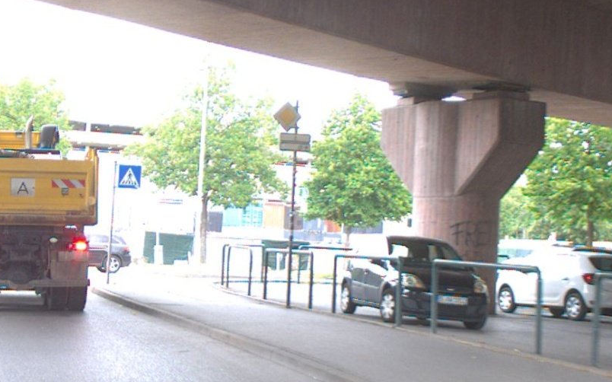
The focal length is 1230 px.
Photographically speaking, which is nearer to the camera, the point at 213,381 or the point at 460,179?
the point at 213,381

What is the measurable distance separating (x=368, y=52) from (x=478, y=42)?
8.69ft

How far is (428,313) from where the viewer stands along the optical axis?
2019cm

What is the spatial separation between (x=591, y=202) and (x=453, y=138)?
71.6 ft

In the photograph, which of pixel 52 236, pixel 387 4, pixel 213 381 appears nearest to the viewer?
pixel 213 381

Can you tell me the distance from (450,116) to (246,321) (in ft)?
35.6

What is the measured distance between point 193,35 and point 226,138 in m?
36.4

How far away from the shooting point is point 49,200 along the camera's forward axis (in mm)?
20274

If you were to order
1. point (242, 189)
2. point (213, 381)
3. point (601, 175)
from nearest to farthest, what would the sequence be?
point (213, 381)
point (601, 175)
point (242, 189)

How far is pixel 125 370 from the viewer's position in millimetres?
13046

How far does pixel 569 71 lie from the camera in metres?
28.4

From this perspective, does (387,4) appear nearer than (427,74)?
Yes

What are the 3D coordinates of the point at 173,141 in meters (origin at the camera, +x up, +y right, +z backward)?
(2.46, -6.87, -63.23)

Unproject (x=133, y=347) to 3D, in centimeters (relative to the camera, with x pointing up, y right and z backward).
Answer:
(-190, -219, -1546)

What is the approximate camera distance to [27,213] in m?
20.2

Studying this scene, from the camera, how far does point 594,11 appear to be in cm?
2890

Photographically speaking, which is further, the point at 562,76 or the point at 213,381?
the point at 562,76

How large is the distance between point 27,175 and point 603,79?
14.6 meters

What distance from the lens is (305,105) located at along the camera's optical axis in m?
23.4

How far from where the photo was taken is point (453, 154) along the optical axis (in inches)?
1102

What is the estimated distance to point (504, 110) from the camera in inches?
1067

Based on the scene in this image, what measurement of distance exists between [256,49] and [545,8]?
6514 mm

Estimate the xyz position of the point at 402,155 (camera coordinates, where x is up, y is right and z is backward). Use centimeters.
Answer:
(80, 225, -2942)
